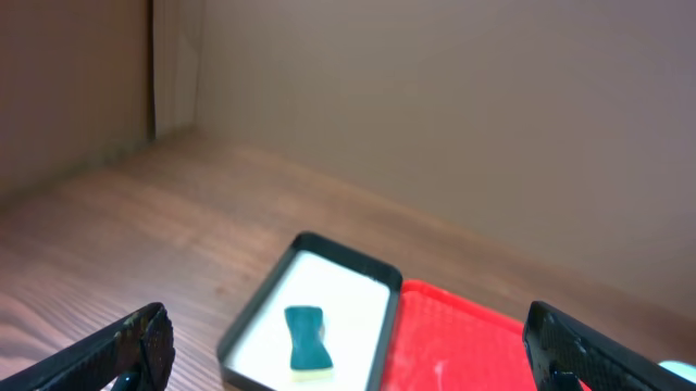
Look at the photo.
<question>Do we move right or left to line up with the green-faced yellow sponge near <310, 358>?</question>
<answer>left</answer>
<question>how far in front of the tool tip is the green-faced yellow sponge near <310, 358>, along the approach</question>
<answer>22.0 cm</answer>
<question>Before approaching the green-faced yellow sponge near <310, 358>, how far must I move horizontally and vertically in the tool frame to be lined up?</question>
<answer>left: 4.5 cm, down: 28.6 cm</answer>
